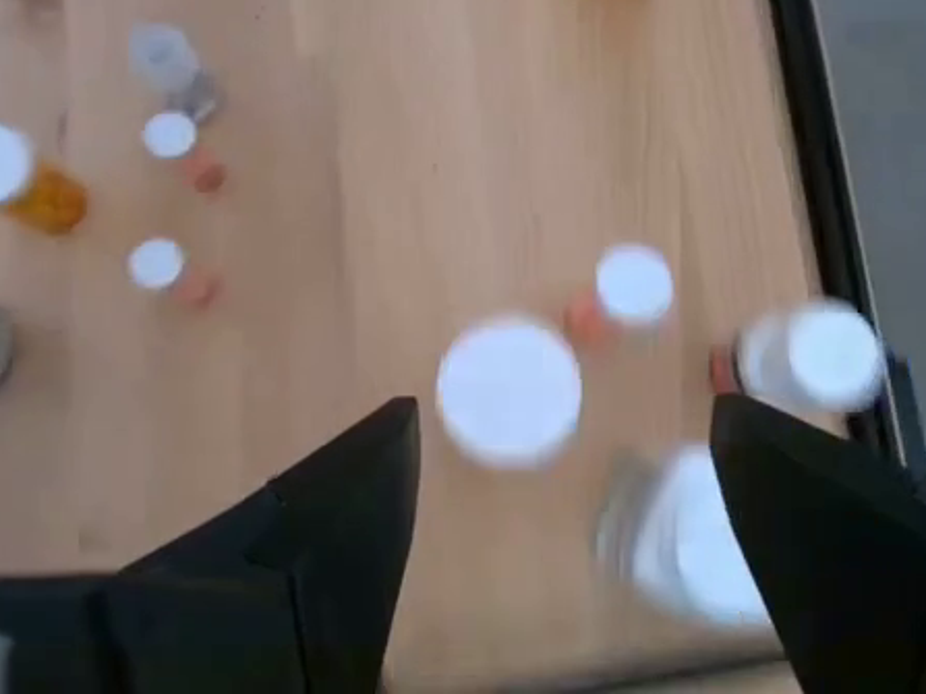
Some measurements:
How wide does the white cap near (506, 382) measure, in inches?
1.7 inches
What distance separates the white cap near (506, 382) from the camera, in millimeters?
208 millimeters
